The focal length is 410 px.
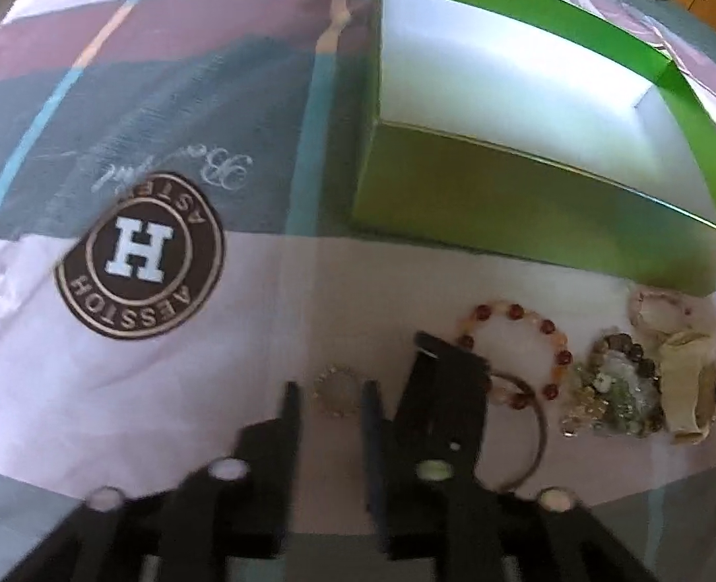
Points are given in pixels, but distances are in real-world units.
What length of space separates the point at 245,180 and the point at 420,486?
0.17m

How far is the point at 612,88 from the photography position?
285 mm

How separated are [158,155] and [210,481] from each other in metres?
0.18

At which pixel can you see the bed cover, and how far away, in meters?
[130, 134], 0.191 meters

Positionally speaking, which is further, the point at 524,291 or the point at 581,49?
the point at 581,49

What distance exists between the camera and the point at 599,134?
0.27 meters

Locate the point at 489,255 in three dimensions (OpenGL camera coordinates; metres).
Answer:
(0.068, 0.018, -0.201)

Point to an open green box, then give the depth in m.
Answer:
[539, 200], 0.156 m

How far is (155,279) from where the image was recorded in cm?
16.7

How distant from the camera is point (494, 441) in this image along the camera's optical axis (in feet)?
0.54

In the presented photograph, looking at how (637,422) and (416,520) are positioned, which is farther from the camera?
(637,422)

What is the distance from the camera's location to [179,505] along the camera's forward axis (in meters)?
0.06

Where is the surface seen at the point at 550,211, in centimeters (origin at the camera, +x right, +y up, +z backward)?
(8.5, 3.4, -16.2)

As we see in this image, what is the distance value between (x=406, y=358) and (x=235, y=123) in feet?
0.51

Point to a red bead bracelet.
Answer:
[516, 348]

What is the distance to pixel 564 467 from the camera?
6.43 inches

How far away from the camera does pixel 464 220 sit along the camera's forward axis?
176mm

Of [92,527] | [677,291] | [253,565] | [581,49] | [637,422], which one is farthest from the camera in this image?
[581,49]

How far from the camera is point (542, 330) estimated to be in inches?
7.45

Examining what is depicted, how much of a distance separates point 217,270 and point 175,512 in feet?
0.42
